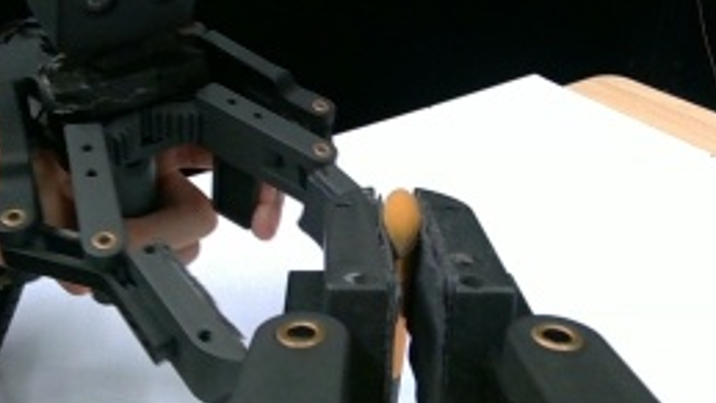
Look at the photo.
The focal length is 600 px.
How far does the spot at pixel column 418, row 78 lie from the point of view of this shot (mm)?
1079
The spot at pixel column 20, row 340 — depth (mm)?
359
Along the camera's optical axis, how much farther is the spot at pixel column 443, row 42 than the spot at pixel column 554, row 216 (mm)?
661
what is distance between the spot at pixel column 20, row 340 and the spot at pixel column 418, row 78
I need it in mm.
843
